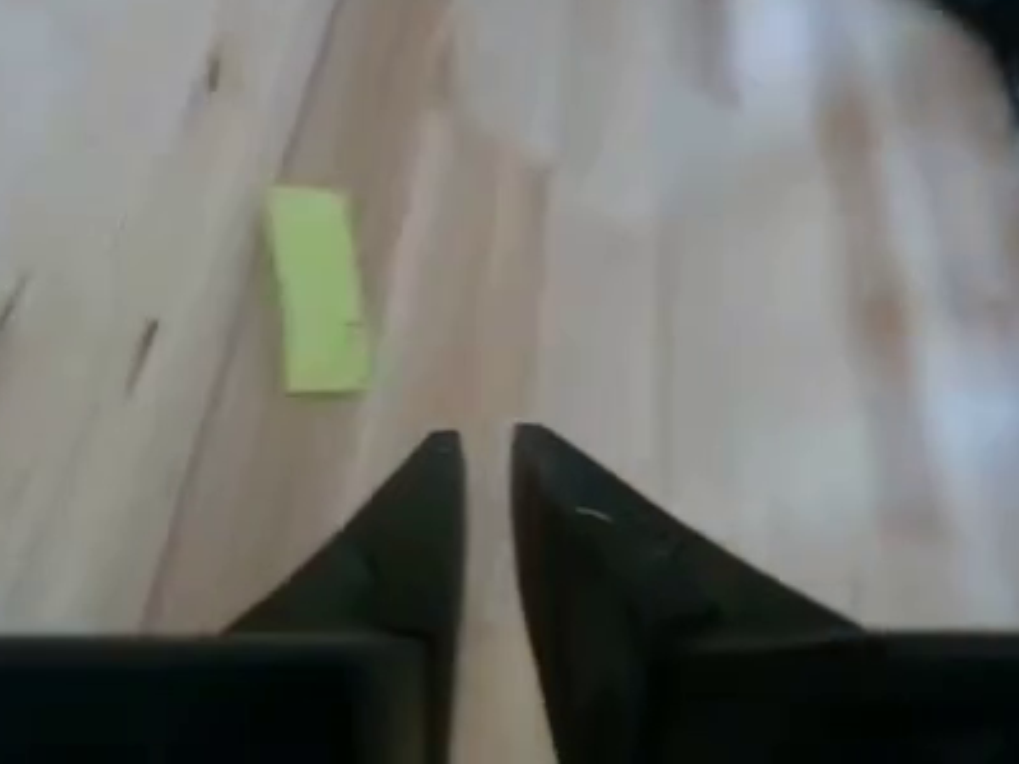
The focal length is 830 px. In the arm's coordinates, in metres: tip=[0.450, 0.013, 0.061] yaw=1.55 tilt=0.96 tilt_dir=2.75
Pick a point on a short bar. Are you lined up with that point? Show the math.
Short bar: at (317, 291)
Going straight down, the gripper lands at: (298, 572)
Error right in the image ≈ -0.002 m
Error up in the image ≈ 0.062 m
Image right, in the arm's axes = (cos(yaw), sin(yaw)) = (cos(1.55), sin(1.55)) = (0.021, 1.000)
Image up, in the arm's axes = (-sin(yaw), cos(yaw)) = (-1.000, 0.021)
Move = error right × image right + error up × image up = -0.002 × (0.021, 1.000) + 0.062 × (-1.000, 0.021) = (-0.062, -0.001) m
Target = tip + move = (0.450, 0.013) + (-0.062, -0.001) = (0.388, 0.012) m
Distance to move = √((-0.062)² + (-0.001)²) = 0.062 m
Lined up (within 0.02 m)? 0.062 ≥ 0.02, so no
